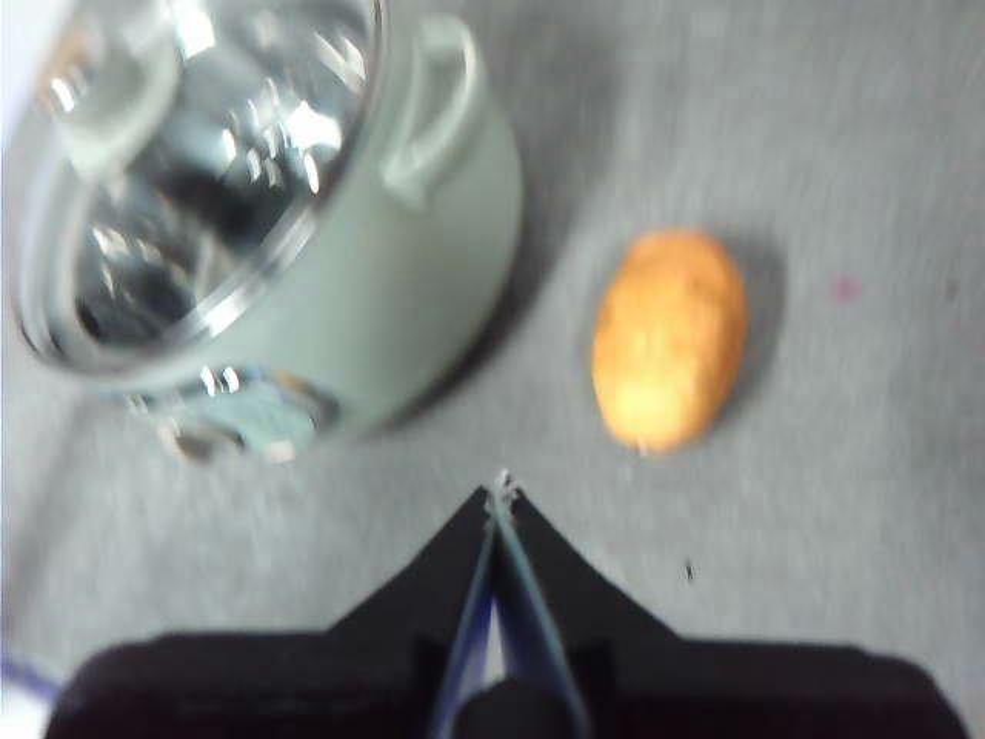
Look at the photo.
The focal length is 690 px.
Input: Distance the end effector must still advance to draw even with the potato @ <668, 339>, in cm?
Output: around 13.2cm
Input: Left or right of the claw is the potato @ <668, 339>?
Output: right
